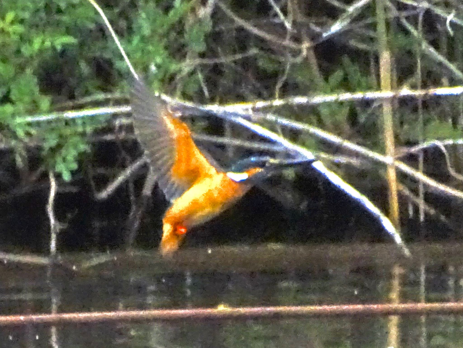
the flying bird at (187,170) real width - 0.130 metres
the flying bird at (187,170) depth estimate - 0.890 metres
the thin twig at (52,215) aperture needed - 0.007 metres
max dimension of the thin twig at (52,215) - 0.090 metres
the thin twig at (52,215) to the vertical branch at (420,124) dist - 0.413 metres
